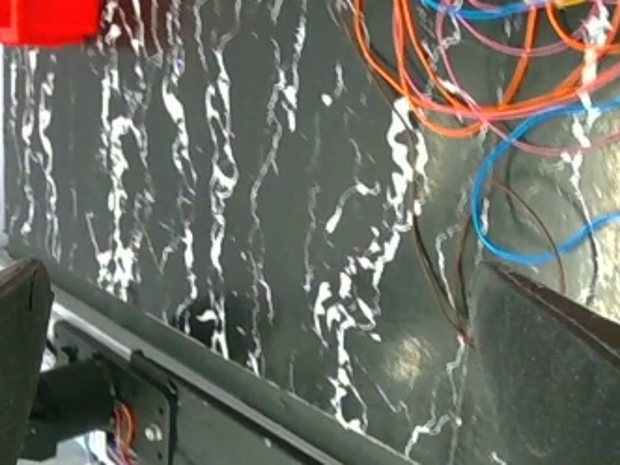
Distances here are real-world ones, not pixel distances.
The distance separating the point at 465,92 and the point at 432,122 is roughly 1 in.
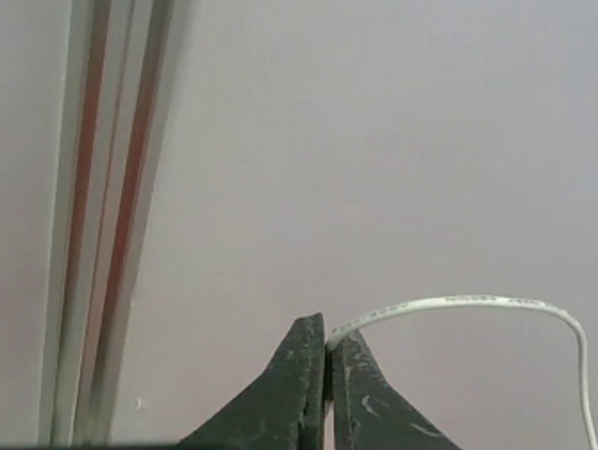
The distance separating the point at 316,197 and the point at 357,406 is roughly 7 in.
